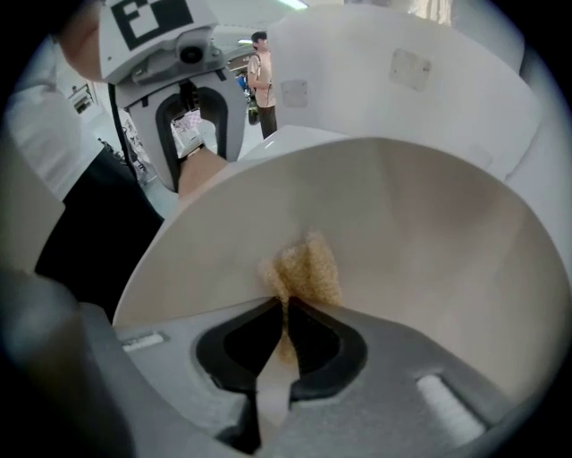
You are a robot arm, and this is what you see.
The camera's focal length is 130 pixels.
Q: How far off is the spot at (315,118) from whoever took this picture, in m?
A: 0.230 m.
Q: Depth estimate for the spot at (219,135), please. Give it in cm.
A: 10.8 cm.
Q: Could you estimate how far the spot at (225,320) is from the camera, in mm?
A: 61 mm.
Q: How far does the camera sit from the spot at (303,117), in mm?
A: 240 mm.
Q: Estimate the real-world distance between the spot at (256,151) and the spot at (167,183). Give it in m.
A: 0.120 m.
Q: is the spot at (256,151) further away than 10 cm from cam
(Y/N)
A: Y.
